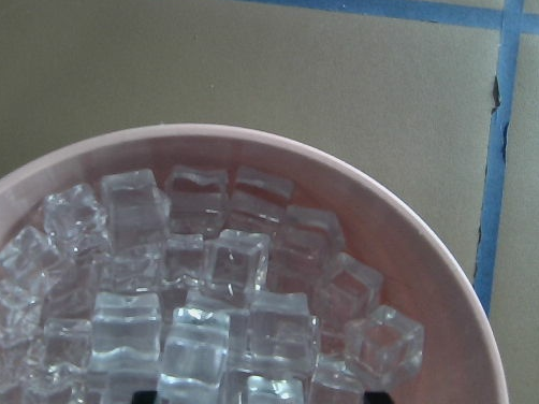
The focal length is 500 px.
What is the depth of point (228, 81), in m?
0.247
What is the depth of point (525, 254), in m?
0.260
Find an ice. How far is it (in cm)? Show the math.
Position in the image: (383, 344)
Opposite edges: (349, 367), (423, 327)
Size in the image = sqrt((423 - 349)**2 + (367 - 327)**2) = 84 px
Physical size ~ 3.3 cm
Distance = focal length * physical size / size in the image = 500 * 3.3 / 84 = 19.6 cm
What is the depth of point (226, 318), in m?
0.190
